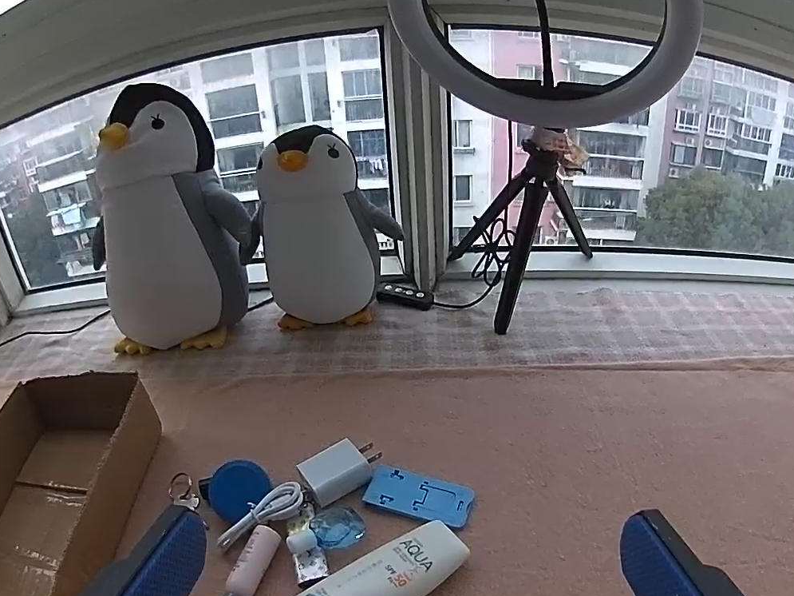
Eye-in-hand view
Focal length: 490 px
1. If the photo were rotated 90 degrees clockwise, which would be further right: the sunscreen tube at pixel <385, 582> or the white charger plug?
The white charger plug
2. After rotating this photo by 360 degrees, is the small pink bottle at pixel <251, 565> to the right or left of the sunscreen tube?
Left
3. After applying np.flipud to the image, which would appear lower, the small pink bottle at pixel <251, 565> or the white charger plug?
The white charger plug
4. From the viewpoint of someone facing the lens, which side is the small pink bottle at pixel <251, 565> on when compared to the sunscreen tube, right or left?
Right
